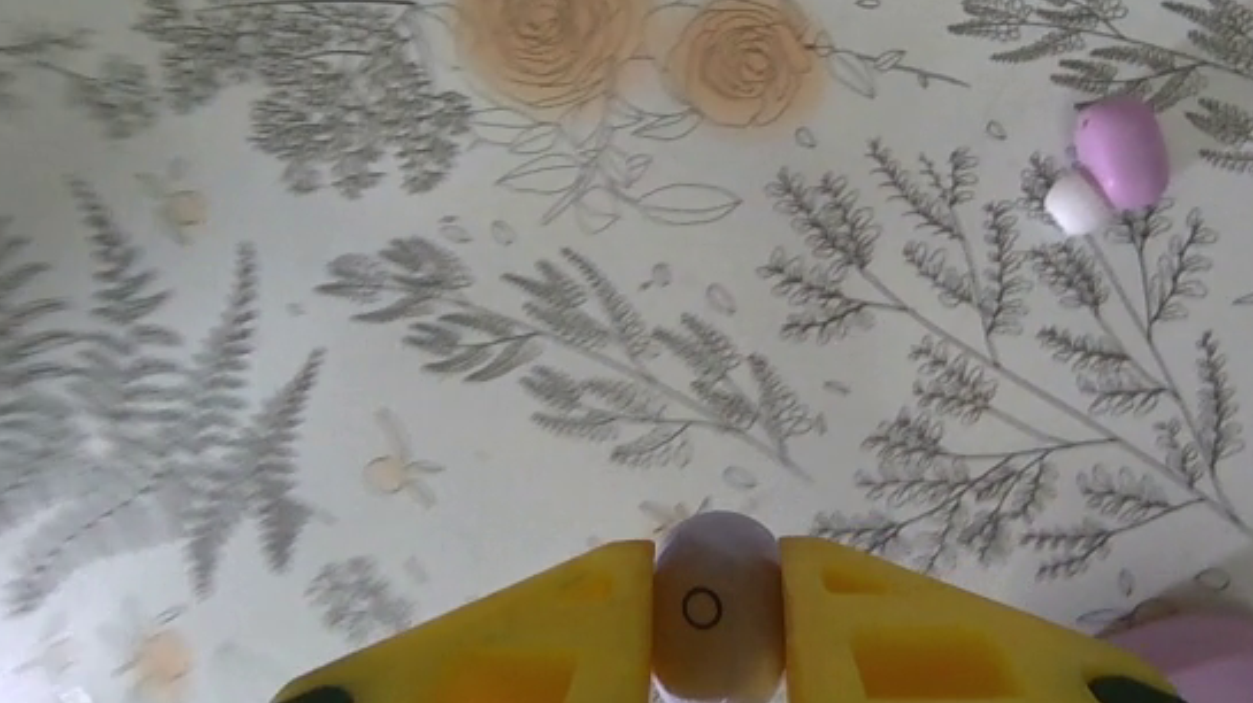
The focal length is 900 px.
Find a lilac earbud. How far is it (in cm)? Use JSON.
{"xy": [1120, 175], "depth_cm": 16.4}
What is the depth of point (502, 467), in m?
0.189
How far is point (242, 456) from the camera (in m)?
0.195
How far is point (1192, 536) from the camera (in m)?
0.176
